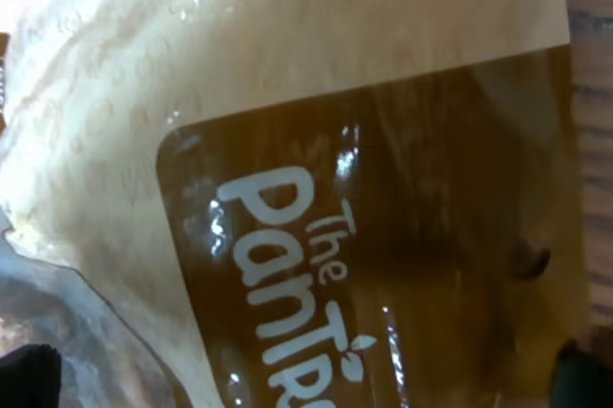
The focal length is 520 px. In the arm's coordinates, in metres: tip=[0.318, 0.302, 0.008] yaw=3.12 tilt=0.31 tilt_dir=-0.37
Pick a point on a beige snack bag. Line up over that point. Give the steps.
Beige snack bag: at (287, 154)
Going straight down, the gripper lands at: (308, 375)
Gap right in the image: about -0.003 m
Gap up in the image: about 0.042 m
Image right, in the arm's axes = (cos(yaw), sin(yaw)) = (cos(3.12), sin(3.12)) = (-1.000, 0.022)
Image up, in the arm's axes = (-sin(yaw), cos(yaw)) = (-0.022, -1.000)
Move = gap right * image right + gap up * image up = -0.003 * (-1.000, 0.022) + 0.042 * (-0.022, -1.000) = (0.002, -0.042) m
New position = tip + move = (0.318, 0.302) + (0.002, -0.042) = (0.320, 0.260) m
Length of the move = sqrt(0.002^2 + (-0.042)^2) = 0.042 m
Lined up before moving (within 0.02 m)? 0.042 >= 0.02, so no
